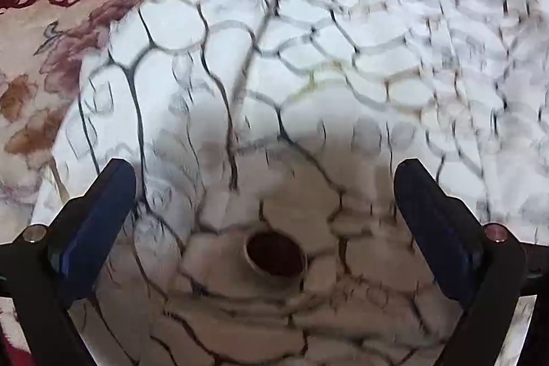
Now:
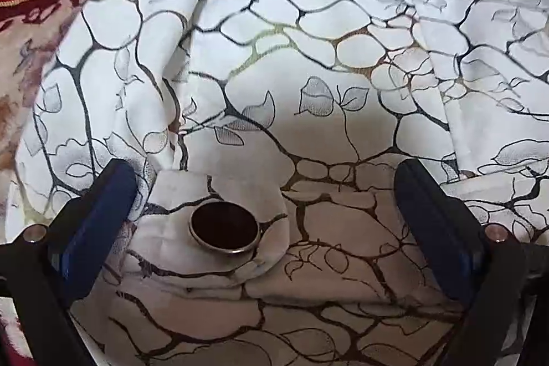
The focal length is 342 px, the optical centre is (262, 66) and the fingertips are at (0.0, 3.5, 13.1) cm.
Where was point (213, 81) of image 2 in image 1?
[268, 103]
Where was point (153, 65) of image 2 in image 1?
[224, 77]
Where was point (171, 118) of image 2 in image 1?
[226, 135]
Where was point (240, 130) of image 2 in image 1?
[289, 156]
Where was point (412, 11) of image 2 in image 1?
[456, 64]
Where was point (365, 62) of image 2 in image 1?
[415, 100]
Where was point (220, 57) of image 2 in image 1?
[278, 82]
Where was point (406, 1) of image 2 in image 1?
[451, 54]
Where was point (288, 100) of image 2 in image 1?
[339, 133]
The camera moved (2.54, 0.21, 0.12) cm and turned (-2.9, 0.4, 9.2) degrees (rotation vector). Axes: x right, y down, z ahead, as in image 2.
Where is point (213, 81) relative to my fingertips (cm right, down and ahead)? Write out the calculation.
Same point in image 1: (268, 103)
Lens distortion: small
Corrected for the turn = (268, 103) rotated by (2.9, -0.4, -9.2) degrees = (270, 84)
Parallax in x = 270 − 213 = 57 px
Pixels from centre = 270 − 262 = 8 px
Depth = (focal length × move right − pixels from centre × move ahead) ÷ parallax = (342 × 2.54 − 8 × 0.12) ÷ 57 = (868.68 − 0.96) ÷ 57 = 867.72 ÷ 57 = 15.2 cm
Right of the camera = (x − centre x) × depth ÷ focal length = (213 − 262) × 15.2 ÷ 342 = -2.2 cm
Down from the camera = (y − centre y) × depth ÷ focal length = (81 − 66) × 15.2 ÷ 342 = 0.7 cm
Offset = (right, down, depth) − fingertips = (-2.2, 0.7, 15.2) − (0.0, 3.5, 13.1) = (-2.2, -2.8, 2.1) cm
Is that point where the fingertips would close? no
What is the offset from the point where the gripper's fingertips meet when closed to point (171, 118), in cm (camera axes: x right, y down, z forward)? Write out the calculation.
Same point in image 1: (226, 135)
Lens distortion: small
Corrected for the turn = (226, 135) rotated by (2.9, -0.4, -9.2) degrees = (234, 122)
Parallax in x = 234 − 171 = 63 px
Pixels from centre = 234 − 262 = -28 px
Depth = (focal length × move right − pixels from centre × move ahead) ÷ parallax = (342 × 2.54 − (-28) × 0.12) ÷ 63 = (868.68 − (-3.36)) ÷ 63 = 872.04 ÷ 63 = 13.8 cm
Right of the camera ≈ -3.8 cm
Down from the camera ≈ 2.2 cm
Offset = (right, down, depth) − fingertips = (-3.8, 2.2, 13.8) − (0.0, 3.5, 13.1) = (-3.8, -1.3, 0.7) cm
Is that point where the fingertips would close? maybe
